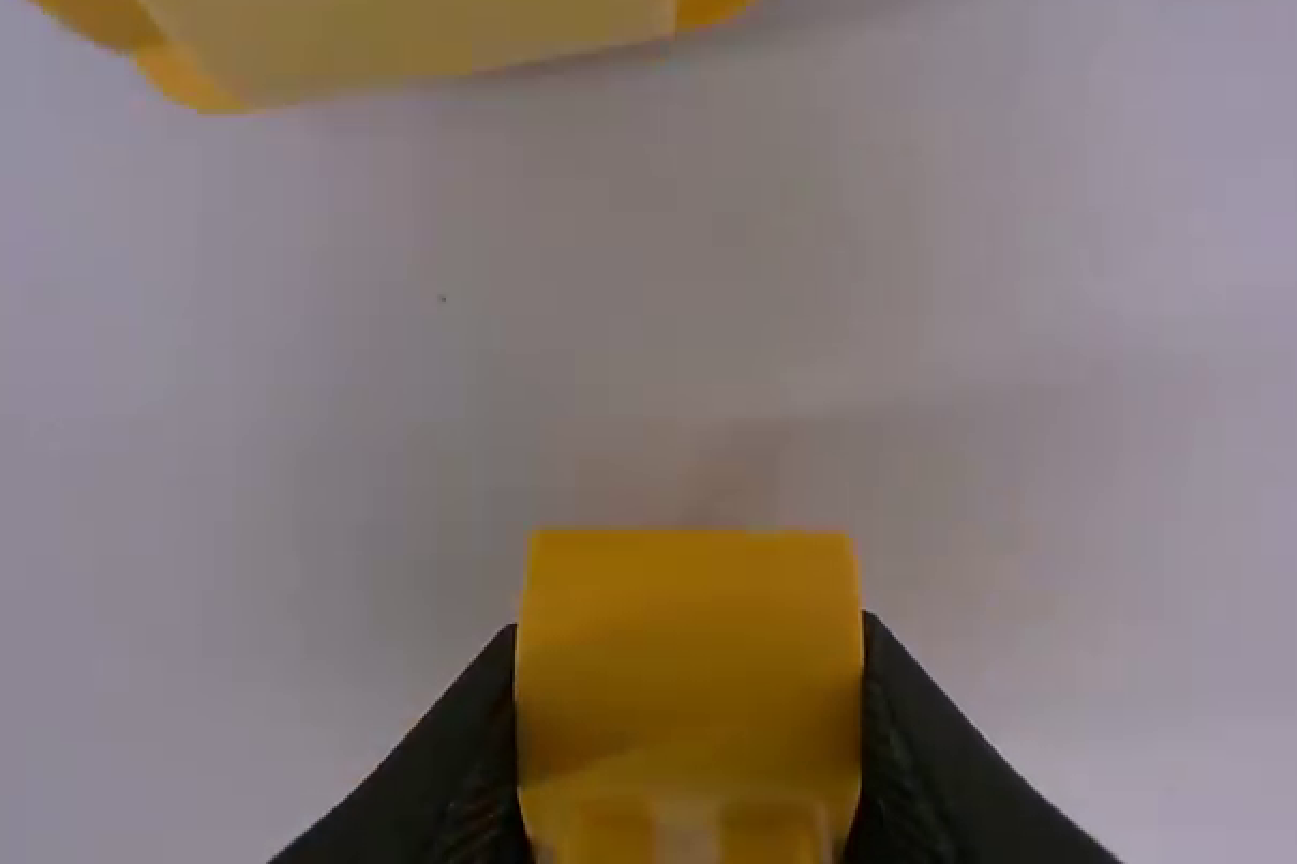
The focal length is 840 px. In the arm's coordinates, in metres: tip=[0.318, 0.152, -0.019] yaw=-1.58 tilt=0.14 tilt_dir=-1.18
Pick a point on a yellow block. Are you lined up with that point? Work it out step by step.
Yellow block: at (689, 661)
Spot straight below the gripper: (686, 667)
Offset right in the picture ≈ -0.001 m
Offset up in the picture ≈ 0.011 m
Picture right, in the arm's axes = (cos(yaw), sin(yaw)) = (cos(-1.58), sin(-1.58)) = (-0.009, -1.000)
Picture up, in the arm's axes = (-sin(yaw), cos(yaw)) = (1.000, -0.009)
Move = offset right × picture right + offset up × picture up = -0.001 × (-0.009, -1.000) + 0.011 × (1.000, -0.009) = (0.011, 0.001) m
Goal = tip + move = (0.318, 0.152) + (0.011, 0.001) = (0.329, 0.153) m
Distance to move = √(0.011² + 0.001²) = 0.011 m
Lined up (within 0.02 m)? 0.011 < 0.02, so yes
